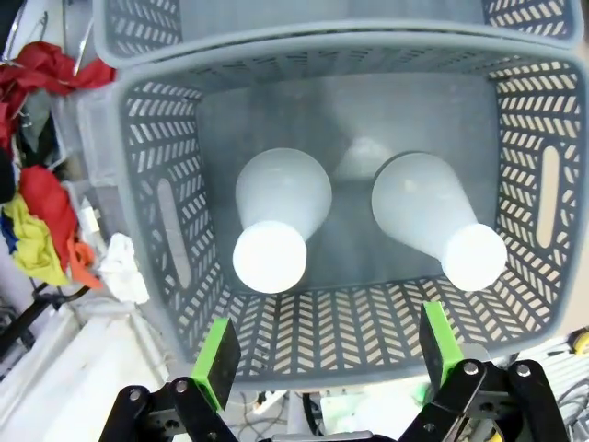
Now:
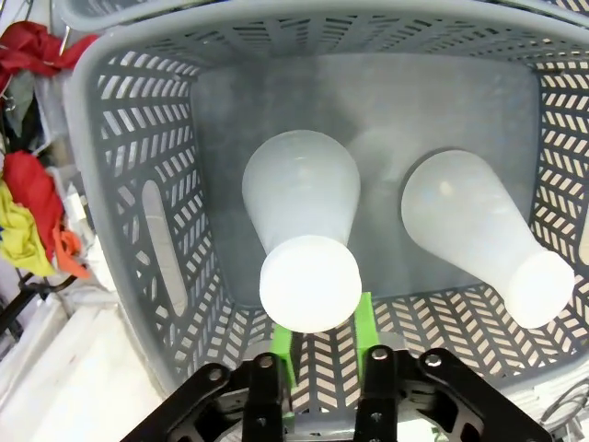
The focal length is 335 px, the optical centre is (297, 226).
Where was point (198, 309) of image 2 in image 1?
[200, 287]
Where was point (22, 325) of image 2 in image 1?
[34, 335]
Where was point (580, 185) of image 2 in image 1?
[533, 176]
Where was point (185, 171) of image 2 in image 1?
[192, 175]
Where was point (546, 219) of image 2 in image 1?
[508, 211]
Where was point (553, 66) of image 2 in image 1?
[503, 74]
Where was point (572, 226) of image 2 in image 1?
[530, 214]
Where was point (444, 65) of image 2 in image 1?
[404, 81]
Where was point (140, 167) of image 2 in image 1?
[156, 167]
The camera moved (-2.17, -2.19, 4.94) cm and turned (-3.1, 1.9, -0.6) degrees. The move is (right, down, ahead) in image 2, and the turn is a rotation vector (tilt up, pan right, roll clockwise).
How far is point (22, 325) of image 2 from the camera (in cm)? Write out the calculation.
Same point in image 1: (34, 335)
Lens distortion: too large to triangulate
Estimated depth ≈ 118.5 cm
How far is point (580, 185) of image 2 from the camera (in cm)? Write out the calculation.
Same point in image 1: (533, 176)
Lens distortion: too large to triangulate
Estimated depth ≈ 18.7 cm
